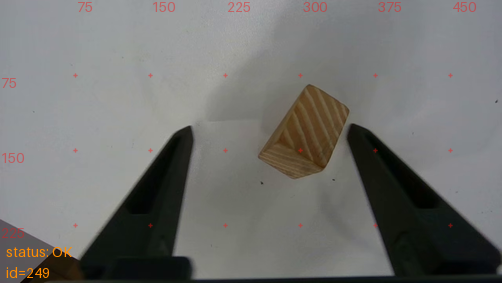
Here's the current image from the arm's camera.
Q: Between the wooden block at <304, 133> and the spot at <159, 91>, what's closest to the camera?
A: The wooden block at <304, 133> is closer.
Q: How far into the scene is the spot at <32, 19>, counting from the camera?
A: Somewhere near 129mm.
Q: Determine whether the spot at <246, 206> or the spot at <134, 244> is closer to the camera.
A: I'd say the spot at <134, 244>.
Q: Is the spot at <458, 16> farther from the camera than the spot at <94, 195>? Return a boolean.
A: false
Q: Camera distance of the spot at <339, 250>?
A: I'd estimate 157mm.
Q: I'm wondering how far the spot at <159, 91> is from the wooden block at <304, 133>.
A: Roughly 79mm in a straight line.
